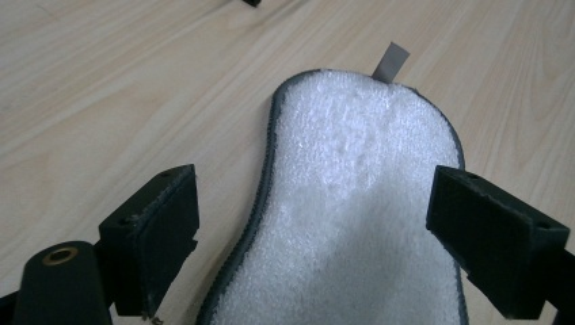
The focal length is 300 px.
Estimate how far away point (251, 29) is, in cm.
17.8
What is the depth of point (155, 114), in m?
0.144
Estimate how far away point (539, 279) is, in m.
0.063
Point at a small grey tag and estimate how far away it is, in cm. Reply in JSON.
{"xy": [396, 56], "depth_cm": 16.1}
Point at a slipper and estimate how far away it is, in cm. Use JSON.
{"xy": [338, 260], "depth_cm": 12.1}
